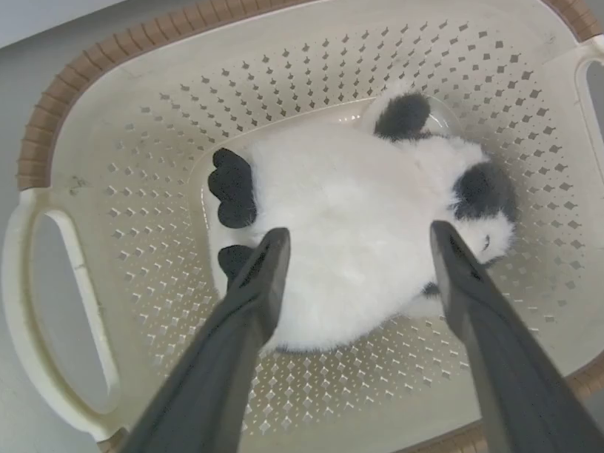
Operator: At what distance from the camera does pixel (482, 228) appear in meters?
Robot: Close to 0.234 m.
Operator: Is pixel (96, 27) nearer to the camera than pixel (158, 192), or the other way round?
Robot: Pixel (158, 192) is closer.
Operator: Work out how far pixel (165, 303) is from the camera's viewpoint. Measure in meters.
Robot: The camera is 0.240 m from pixel (165, 303).
